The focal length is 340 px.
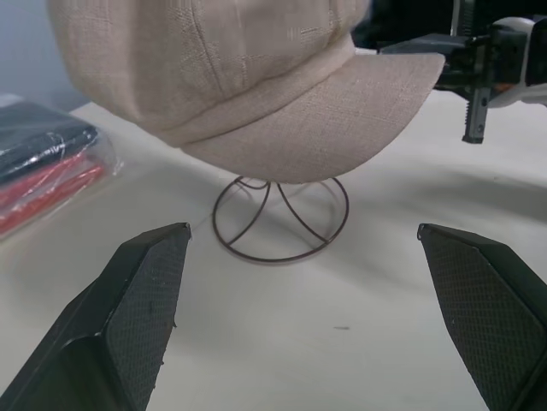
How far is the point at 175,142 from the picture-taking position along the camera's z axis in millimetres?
203

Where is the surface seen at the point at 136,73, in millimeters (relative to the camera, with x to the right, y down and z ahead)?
(-70, -68, 170)

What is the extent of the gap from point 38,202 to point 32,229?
3.3 centimetres

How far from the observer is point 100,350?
5.7cm

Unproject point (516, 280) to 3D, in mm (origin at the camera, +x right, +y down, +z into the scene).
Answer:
(49, 15, 67)

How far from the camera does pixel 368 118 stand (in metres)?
0.18

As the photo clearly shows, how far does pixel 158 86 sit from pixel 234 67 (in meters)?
0.04

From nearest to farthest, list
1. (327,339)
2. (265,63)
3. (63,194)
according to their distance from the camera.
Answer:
(265,63) < (327,339) < (63,194)

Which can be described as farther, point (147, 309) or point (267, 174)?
point (267, 174)

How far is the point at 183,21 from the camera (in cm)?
14.5

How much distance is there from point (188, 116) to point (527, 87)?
0.23 metres

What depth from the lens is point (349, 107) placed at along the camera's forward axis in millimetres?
186

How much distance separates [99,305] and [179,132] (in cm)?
14.7

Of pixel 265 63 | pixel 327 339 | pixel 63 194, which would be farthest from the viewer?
pixel 63 194

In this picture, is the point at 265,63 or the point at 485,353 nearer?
the point at 485,353

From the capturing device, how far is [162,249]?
0.270ft

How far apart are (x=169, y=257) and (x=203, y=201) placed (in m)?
0.32

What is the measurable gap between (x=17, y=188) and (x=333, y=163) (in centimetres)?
39.4

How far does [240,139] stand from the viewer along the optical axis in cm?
19.1

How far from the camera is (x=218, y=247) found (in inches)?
13.88

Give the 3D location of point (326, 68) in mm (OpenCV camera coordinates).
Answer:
(29, -77, 186)

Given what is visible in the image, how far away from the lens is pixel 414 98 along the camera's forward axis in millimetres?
182

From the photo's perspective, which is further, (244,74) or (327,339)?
(327,339)
